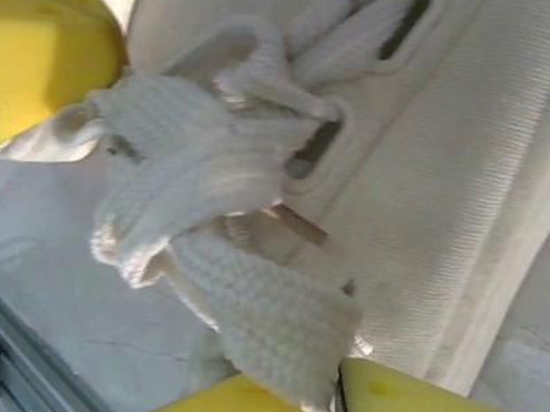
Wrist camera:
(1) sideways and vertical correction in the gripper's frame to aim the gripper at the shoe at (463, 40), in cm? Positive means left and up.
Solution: [-3.0, 4.8]
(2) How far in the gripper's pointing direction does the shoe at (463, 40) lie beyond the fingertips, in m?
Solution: 0.049
